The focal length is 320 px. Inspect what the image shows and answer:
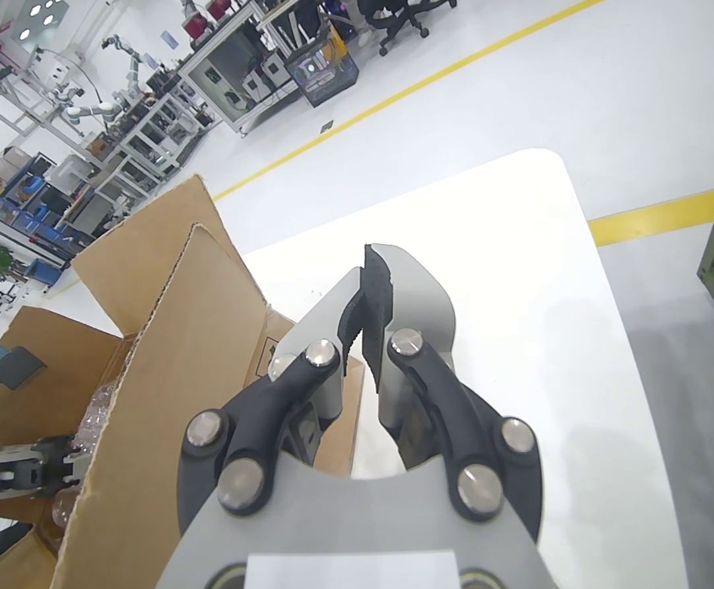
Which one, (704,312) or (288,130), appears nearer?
(704,312)

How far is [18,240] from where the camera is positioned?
4248 millimetres

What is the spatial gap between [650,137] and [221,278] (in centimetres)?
135.6

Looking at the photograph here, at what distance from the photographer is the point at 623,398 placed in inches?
9.13

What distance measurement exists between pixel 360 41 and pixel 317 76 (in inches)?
30.63

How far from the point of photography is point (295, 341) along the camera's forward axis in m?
0.094

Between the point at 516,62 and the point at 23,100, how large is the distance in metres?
6.785

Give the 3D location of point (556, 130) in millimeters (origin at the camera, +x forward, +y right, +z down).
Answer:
(1128, 772, -635)

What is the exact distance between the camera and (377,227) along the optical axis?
19.29 inches

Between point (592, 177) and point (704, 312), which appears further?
point (592, 177)

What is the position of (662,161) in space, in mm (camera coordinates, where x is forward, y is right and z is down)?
(854, 938, -404)

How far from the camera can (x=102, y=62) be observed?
4361mm

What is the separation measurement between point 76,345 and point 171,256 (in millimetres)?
229

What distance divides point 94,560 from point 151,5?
249.71 inches

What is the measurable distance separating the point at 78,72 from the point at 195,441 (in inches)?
276.30

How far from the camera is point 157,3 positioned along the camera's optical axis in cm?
392.8

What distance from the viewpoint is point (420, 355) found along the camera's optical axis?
0.086 m

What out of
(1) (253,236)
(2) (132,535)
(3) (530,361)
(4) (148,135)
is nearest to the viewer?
(2) (132,535)

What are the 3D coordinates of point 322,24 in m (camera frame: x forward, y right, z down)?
(2.437, -0.314, -2.286)

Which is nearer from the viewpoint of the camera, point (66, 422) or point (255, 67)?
point (66, 422)

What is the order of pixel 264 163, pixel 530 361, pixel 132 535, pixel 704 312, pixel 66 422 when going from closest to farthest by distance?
pixel 132 535 < pixel 530 361 < pixel 66 422 < pixel 704 312 < pixel 264 163

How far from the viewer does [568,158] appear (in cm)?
104.5

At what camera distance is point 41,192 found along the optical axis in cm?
419.5
